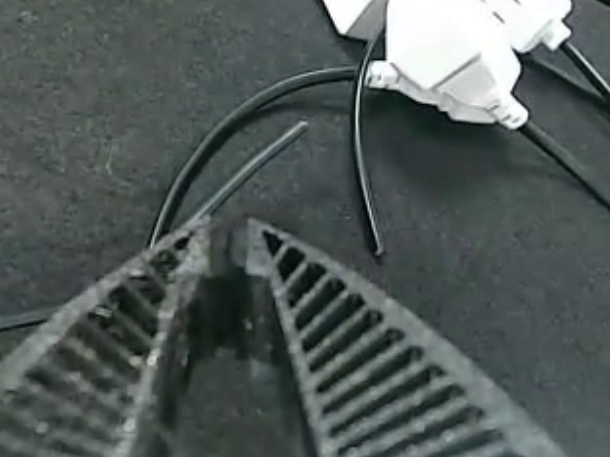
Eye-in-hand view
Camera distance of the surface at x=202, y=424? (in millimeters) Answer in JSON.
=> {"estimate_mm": 222}
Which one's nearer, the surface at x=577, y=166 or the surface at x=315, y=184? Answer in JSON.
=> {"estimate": "surface at x=315, y=184"}
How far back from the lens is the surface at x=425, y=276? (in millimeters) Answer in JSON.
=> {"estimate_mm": 278}
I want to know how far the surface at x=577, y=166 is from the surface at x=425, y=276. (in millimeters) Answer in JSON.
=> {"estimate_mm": 96}
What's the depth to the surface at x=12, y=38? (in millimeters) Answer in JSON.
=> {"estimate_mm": 291}
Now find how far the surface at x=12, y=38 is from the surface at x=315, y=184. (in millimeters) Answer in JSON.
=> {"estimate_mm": 112}
